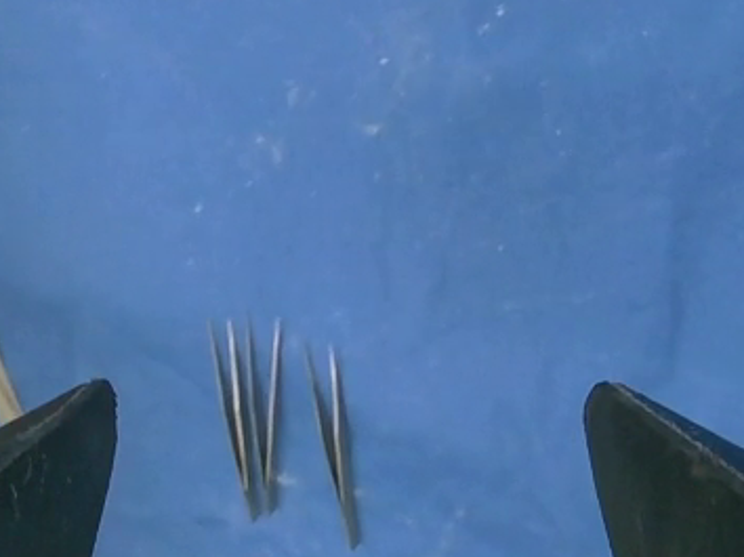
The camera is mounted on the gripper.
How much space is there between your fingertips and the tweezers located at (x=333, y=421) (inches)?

The separation between the fingertips and the tweezers located at (x=333, y=421) measures 10.8 in.

